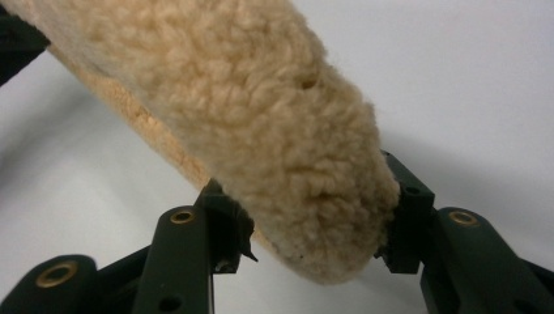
1. How far into the scene is the point @ 314,216, counting from the camera? (in inches)
2.6
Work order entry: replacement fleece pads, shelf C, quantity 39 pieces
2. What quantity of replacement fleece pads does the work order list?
39 pieces
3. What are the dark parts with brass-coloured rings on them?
Gripper fingers
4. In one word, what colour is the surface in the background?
White
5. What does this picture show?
A fuzzy tan object, like a piece of fleece or a plush item, is held between the dark jaws of a gripper above a plain pale surface.
6. Does point 553,192 lie farther from the camera than point 139,149? Answer yes or no.
no
